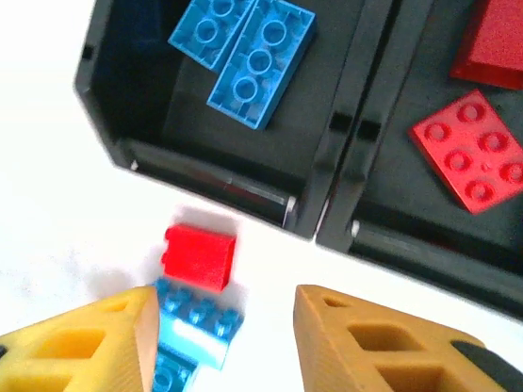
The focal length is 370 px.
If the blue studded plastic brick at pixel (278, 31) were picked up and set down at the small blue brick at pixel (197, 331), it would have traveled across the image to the left.
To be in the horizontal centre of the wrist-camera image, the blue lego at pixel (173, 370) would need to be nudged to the right.
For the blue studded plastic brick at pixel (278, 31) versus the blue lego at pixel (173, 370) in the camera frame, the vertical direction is up.
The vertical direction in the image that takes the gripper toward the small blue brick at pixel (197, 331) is down.
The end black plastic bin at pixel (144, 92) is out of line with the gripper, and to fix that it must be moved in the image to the right.
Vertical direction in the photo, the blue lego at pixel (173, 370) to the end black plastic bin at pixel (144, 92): up.
